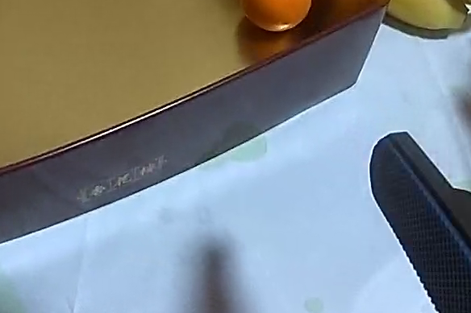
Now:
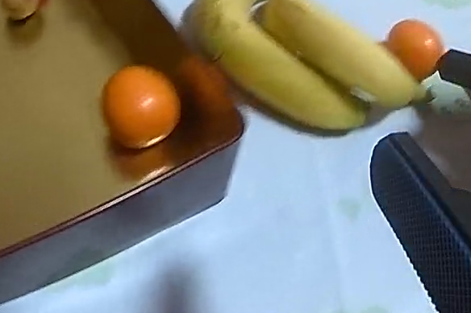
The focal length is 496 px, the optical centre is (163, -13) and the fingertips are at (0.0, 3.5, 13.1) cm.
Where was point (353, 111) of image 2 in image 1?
[456, 11]
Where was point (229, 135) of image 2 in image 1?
[373, 4]
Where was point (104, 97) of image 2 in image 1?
out of view
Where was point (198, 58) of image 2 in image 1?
out of view
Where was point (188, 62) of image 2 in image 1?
out of view
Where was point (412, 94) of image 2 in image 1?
out of view
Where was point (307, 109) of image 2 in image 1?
[416, 8]
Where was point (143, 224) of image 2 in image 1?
[290, 99]
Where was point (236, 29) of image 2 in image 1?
out of view
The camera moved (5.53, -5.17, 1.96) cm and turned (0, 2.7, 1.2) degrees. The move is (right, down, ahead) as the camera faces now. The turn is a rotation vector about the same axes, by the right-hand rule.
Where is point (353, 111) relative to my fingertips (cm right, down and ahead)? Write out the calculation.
In image 1: (456, 11)
Lens distortion: too large to triangulate
Estimated depth ≈ 22.9 cm
Right of the camera ≈ 9.5 cm
Down from the camera ≈ 6.2 cm
Offset = (right, down, depth) - fingertips = (9.5, 6.2, 22.9) - (0.0, 3.5, 13.1) = (9.5, 2.7, 9.8) cm
Would closing now pinch that exact spot? no
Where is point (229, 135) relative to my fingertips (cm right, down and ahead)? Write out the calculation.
In image 1: (373, 4)
Lens distortion: large, but it has little effect on this depth
Corrected for the turn = (373, 4) rotated by (0, -2.7, -1.2) degrees = (346, 0)
Shift in y = 0 - 135 = -135 px
Pixels from centre = 0 - (-13) = 13 px
Depth = (focal length · move down - pixels from centre · move ahead) / shift = (496 · (-5.17) - 13 · 1.96) / (-135) = (-2564.32 - 25.48) / (-135) = -2589.8 / (-135) = 19.2 cm
Right of the camera ≈ 2.6 cm
Down from the camera ≈ 6.0 cm
Offset = (right, down, depth) - fingertips = (2.6, 6.0, 19.2) - (0.0, 3.5, 13.1) = (2.6, 2.5, 6.1) cm
Would closing now pinch that exact spot? no
